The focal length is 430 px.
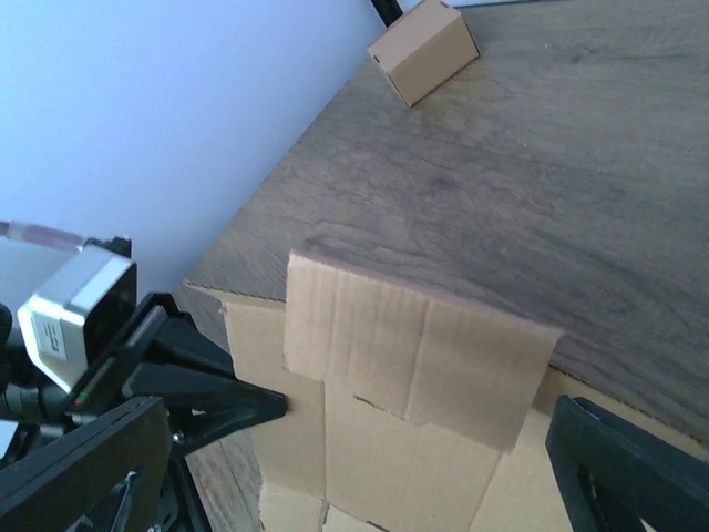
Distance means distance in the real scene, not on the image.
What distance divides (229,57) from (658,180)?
61.6 cm

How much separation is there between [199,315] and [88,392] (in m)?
0.419

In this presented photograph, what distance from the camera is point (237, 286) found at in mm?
605

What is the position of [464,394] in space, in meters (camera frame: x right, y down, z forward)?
(0.036, 0.041, 0.139)

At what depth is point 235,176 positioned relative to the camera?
75.8 centimetres

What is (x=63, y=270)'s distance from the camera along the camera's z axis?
191mm

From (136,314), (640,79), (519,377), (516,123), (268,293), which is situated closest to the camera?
(519,377)

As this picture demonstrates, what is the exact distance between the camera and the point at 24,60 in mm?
549

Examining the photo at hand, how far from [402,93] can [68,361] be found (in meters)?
0.498

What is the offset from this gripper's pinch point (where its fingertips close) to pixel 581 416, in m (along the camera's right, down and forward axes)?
(0.042, -0.006, -0.013)

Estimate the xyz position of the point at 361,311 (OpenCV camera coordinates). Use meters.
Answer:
(0.003, 0.015, 0.141)

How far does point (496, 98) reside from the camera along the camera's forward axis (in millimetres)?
500

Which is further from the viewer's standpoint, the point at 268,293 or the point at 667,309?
the point at 268,293

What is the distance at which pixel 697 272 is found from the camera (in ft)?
0.959

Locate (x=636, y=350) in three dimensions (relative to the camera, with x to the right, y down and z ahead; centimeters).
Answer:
(19.2, 5.7, 28.9)

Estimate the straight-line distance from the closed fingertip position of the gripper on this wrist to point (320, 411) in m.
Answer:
0.149

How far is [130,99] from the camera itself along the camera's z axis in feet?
2.063

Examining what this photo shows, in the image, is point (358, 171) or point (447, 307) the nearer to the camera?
point (447, 307)

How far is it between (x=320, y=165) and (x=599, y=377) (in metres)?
0.468

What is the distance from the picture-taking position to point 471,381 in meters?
0.136

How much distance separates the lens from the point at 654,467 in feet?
0.206

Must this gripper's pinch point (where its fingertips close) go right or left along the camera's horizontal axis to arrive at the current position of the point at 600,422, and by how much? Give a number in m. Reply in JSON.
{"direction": "right", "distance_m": 0.043}

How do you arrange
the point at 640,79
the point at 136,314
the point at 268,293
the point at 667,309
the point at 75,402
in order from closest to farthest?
the point at 75,402
the point at 136,314
the point at 667,309
the point at 640,79
the point at 268,293

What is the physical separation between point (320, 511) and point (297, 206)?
0.422 metres

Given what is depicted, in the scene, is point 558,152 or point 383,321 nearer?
point 383,321

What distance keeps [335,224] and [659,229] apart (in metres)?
0.342

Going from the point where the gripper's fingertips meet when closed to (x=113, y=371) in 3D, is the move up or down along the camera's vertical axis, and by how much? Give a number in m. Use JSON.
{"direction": "down", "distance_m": 0.020}
